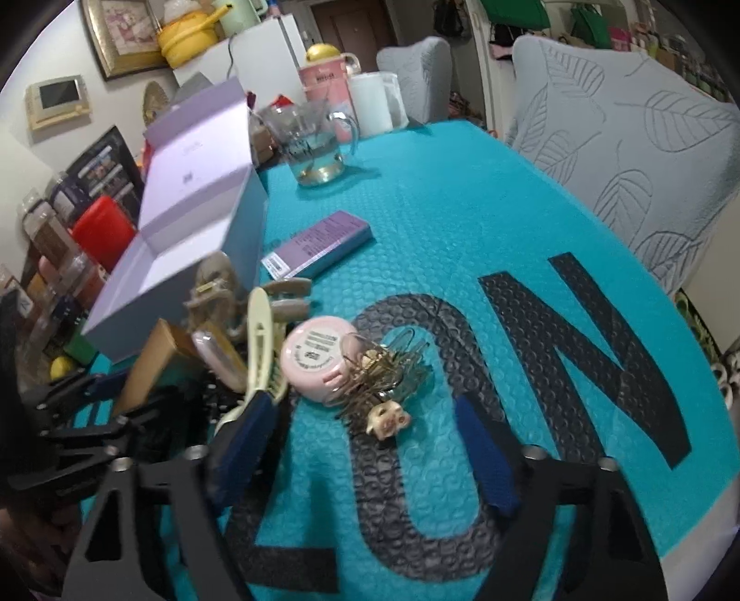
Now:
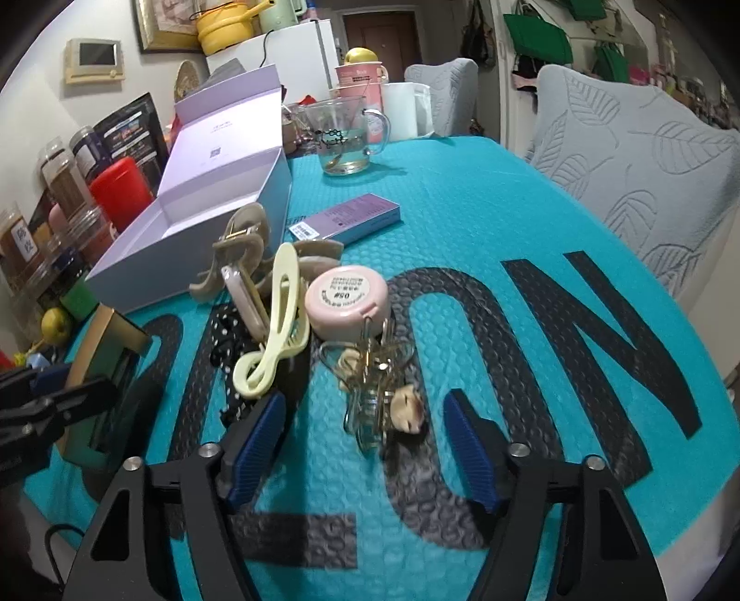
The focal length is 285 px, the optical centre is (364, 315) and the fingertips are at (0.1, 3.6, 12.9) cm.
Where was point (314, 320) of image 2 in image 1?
[289, 380]
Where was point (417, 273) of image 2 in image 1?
[389, 303]
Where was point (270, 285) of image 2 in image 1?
[246, 334]
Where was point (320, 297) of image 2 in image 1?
[293, 356]
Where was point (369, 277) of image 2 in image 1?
[339, 329]
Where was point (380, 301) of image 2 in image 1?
[350, 354]
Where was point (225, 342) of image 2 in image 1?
[212, 396]
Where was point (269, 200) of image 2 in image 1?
[242, 229]
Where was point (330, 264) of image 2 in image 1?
[301, 305]
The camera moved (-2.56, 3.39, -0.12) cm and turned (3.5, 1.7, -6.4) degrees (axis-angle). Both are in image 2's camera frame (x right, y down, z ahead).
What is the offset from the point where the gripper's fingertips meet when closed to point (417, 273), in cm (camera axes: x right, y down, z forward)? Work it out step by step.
Match in image 1: (389, 303)
Lens distortion: small
With the camera's turn undone = (389, 303) rotated by (-3.5, -1.7, 6.4) degrees = (381, 323)
Disparity in y = 323 - 273 = 50 px
Pixels from centre = 323 - 315 = 8 px
Depth = (focal length * move down - pixels from centre * move ahead) / disparity = (285 * 3.39 - 8 * (-0.12)) / 50 = (966.15 - (-0.96)) / 50 = 967.11 / 50 = 19.3 cm
Right of the camera = (x - centre x) * depth / focal length = (417 - 364) * 19.3 / 285 = 3.6 cm
Down from the camera = (y - centre y) * depth / focal length = (273 - 315) * 19.3 / 285 = -2.8 cm
Offset = (right, down, depth) - fingertips = (3.6, -2.8, 19.3) - (0.1, 3.6, 12.9) = (3.5, -6.4, 6.4) cm
Would the fingertips close on that exact spot? no
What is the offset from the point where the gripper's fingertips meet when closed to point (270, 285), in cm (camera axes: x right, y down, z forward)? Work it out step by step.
Match in image 1: (246, 334)
Lens distortion: small
With the camera's turn undone = (246, 334) rotated by (-3.5, -1.7, 6.4) degrees = (233, 338)
Disparity in y = 338 - 285 = 53 px
Pixels from centre = 338 - 315 = 23 px
Depth = (focal length * move down - pixels from centre * move ahead) / disparity = (285 * 3.39 - 23 * (-0.12)) / 53 = (966.15 - (-2.76)) / 53 = 968.91 / 53 = 18.3 cm
Right of the camera: about -6.3 cm
Down from the camera: about -2.0 cm
Offset = (right, down, depth) - fingertips = (-6.3, -2.0, 18.3) - (0.1, 3.6, 12.9) = (-6.4, -5.6, 5.4) cm
Would the fingertips close on that exact spot? no
